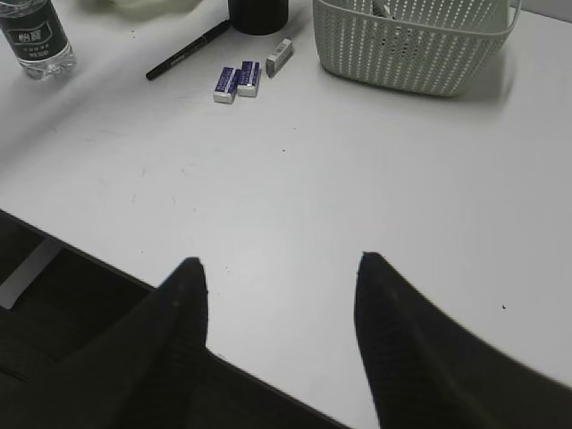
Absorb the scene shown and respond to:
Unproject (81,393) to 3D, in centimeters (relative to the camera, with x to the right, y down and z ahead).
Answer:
(-2.9, 2.8, 6.2)

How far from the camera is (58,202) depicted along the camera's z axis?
402 mm

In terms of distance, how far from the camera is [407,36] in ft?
1.397

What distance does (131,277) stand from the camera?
0.360m

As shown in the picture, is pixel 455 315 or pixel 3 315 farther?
pixel 3 315

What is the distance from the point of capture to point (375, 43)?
1.455ft

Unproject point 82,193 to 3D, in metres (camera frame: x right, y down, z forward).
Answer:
(-0.189, -0.004, 0.408)

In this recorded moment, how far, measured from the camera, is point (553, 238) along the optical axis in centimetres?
38.2

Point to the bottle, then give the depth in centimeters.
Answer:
(35,37), 45.8 centimeters

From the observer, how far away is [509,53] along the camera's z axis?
0.537 m

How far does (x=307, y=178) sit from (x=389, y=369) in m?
0.331

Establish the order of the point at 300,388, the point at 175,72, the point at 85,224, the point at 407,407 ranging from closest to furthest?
the point at 407,407 < the point at 300,388 < the point at 85,224 < the point at 175,72

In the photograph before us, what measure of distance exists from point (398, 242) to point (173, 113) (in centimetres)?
26.8

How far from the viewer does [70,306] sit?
1.137m

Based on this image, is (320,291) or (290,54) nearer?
(320,291)

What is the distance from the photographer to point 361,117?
46.8cm

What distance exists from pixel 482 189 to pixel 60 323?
1.076 meters

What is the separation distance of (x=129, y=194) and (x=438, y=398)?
15.05 inches
